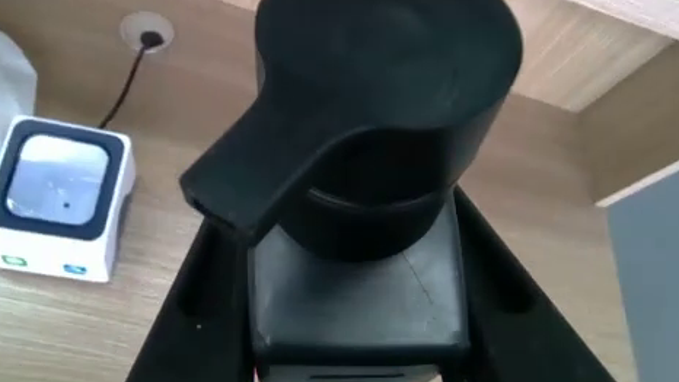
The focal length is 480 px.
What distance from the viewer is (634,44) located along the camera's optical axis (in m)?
0.508

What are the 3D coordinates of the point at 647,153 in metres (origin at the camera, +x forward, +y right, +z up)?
(0.517, 0.310, 0.038)

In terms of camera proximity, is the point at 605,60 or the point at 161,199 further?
the point at 605,60

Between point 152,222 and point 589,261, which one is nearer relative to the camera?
point 152,222

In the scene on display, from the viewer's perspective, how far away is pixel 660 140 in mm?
504

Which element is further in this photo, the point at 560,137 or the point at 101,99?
the point at 560,137

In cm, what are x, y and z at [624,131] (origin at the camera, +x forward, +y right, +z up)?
(54.2, 30.2, 6.3)

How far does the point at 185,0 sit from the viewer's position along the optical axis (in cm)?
46.9

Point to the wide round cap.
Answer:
(388, 73)

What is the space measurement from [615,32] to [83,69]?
50.6 centimetres

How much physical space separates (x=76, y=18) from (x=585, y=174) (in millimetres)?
559

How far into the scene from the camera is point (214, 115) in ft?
1.400

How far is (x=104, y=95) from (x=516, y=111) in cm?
44.3

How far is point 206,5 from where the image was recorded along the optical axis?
0.475 meters

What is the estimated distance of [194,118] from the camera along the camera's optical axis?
1.374 ft

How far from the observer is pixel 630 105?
21.27 inches

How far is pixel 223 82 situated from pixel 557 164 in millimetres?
376

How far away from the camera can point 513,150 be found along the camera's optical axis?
0.539 metres
